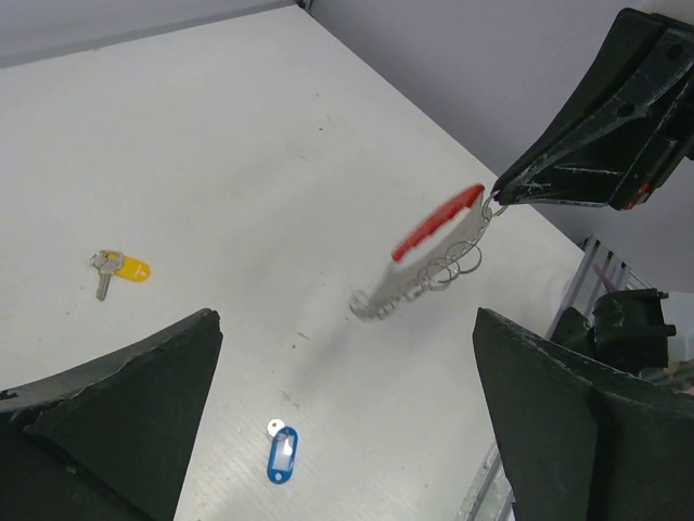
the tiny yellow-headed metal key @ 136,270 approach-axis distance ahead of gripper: 7 in
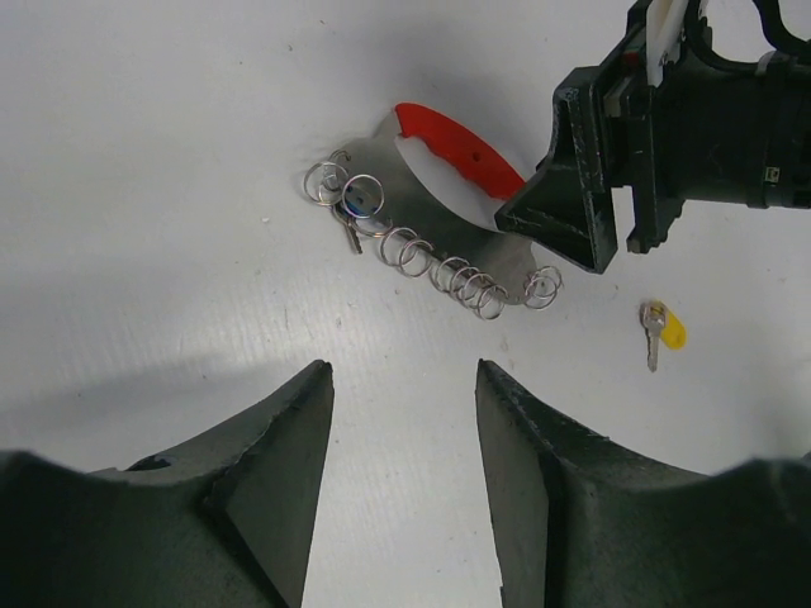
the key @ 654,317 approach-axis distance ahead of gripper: 6 in
